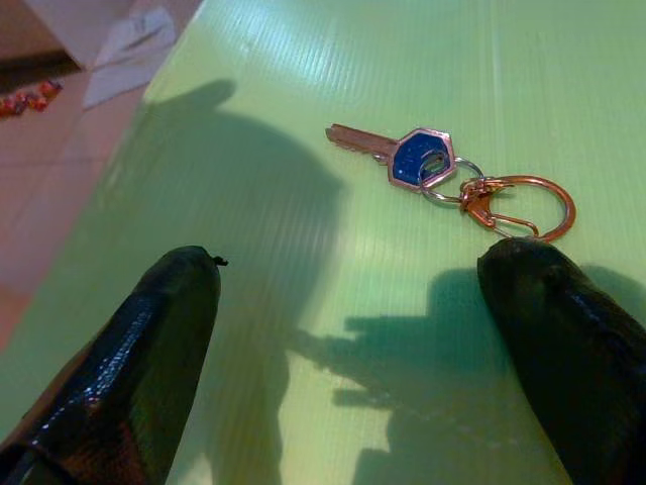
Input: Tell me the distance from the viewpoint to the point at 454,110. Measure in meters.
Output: 0.138 m.
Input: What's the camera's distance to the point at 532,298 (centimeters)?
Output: 7.7 cm.
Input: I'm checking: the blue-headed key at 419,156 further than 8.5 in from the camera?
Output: No.
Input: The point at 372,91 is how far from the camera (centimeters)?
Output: 15.6 cm.
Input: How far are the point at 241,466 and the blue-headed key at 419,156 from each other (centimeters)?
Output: 9.8 cm.
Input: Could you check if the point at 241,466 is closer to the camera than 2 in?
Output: No.
